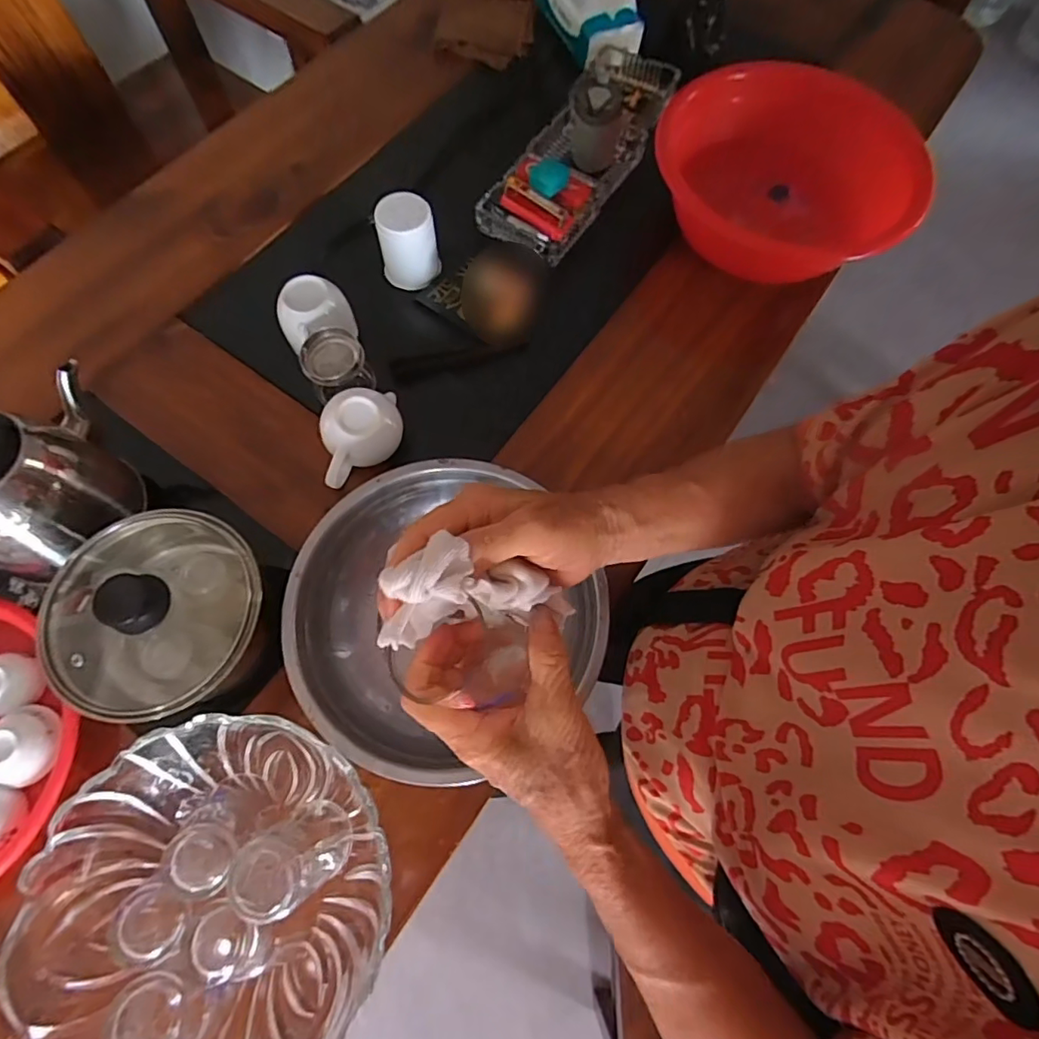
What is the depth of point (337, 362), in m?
0.543
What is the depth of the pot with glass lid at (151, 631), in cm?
44.7
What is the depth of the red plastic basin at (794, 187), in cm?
66.6
